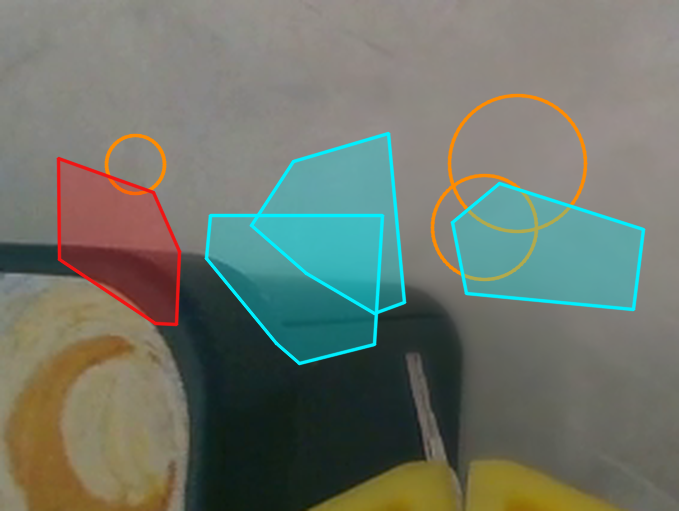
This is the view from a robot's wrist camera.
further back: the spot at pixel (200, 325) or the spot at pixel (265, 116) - The spot at pixel (265, 116)
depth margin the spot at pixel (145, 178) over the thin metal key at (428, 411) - 0.057 metres
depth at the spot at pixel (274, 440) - 0.089 metres
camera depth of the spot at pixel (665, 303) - 0.140 metres
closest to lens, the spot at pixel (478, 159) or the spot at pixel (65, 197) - The spot at pixel (478, 159)
